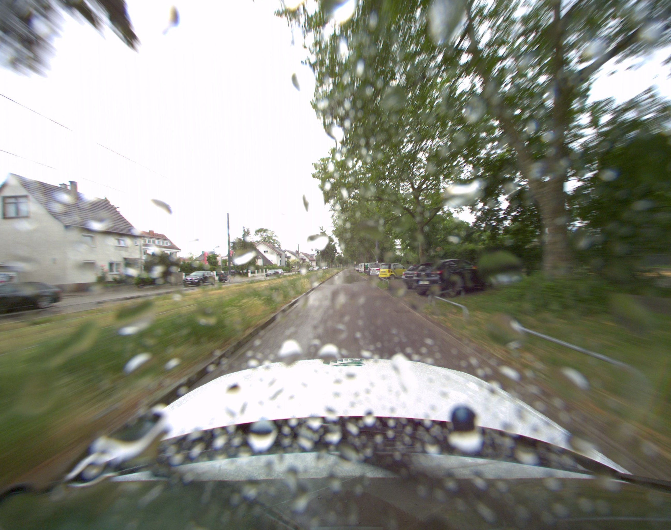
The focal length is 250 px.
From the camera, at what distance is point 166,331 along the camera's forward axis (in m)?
4.67

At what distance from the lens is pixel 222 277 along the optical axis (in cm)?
3327

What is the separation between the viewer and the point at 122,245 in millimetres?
28614

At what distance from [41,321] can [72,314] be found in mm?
1417

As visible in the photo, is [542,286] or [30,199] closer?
[542,286]

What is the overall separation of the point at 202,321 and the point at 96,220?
107 ft

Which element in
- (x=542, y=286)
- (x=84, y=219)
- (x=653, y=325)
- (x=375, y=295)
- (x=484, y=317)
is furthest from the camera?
(x=84, y=219)

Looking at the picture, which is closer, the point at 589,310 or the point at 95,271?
the point at 589,310

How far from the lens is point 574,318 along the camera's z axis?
18.7 ft

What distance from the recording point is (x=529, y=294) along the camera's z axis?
6784 millimetres

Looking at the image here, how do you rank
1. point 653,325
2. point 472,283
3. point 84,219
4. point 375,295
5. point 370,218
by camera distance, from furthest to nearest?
1. point 84,219
2. point 370,218
3. point 375,295
4. point 472,283
5. point 653,325

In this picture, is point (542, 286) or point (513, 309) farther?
point (542, 286)

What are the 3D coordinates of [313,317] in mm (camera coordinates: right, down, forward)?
(-765, 1547, 7313)

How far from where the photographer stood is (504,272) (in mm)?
14460

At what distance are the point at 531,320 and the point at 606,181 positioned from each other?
7.00 m

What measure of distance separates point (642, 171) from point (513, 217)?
19.1 feet

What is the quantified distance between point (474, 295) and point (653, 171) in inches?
263

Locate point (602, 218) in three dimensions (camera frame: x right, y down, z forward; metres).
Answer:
(8.82, -1.51, 8.45)

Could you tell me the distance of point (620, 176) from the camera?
8505 millimetres

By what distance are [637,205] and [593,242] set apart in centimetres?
205

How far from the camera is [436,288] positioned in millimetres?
10127

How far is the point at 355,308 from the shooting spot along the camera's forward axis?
28.6 ft

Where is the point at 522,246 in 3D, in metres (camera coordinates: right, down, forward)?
(10.06, -0.93, 13.85)
